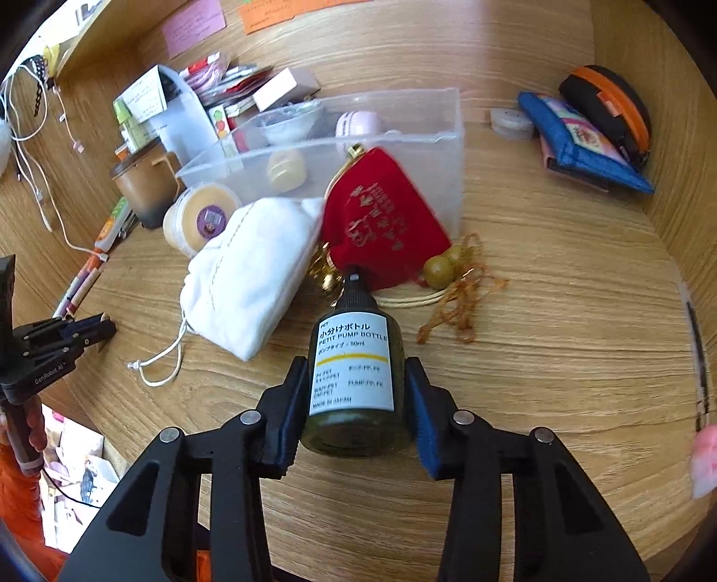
Which horizontal direction in the frame leads the dark pump bottle to the blue pouch seen at (554, 122)? Return JSON.
Answer: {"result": "right"}
For reaching the red pouch seen at (379, 227), does the dark pump bottle go up or down in the picture? Return JSON.
Answer: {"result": "up"}
With respect to the blue pouch seen at (554, 122), does the red pouch seen at (379, 227) appear down or up in the frame? Return JSON.
Answer: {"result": "down"}
Would a person carrying the red pouch seen at (379, 227) over to the blue pouch seen at (554, 122) have to move it toward the right or the left side of the photo? Return JSON.
Answer: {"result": "right"}
The red pouch seen at (379, 227) is the target. Does the dark pump bottle need to go farther from the camera or closer to it to reach it? Answer with one word. Return JSON.
Answer: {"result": "farther"}
Is the blue pouch seen at (554, 122) supposed to come closer to the camera or go farther from the camera to get to the dark pump bottle? Return JSON.
Answer: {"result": "closer"}
Is the width of the dark pump bottle shorter than 0.6 inches? Return JSON.
Answer: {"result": false}
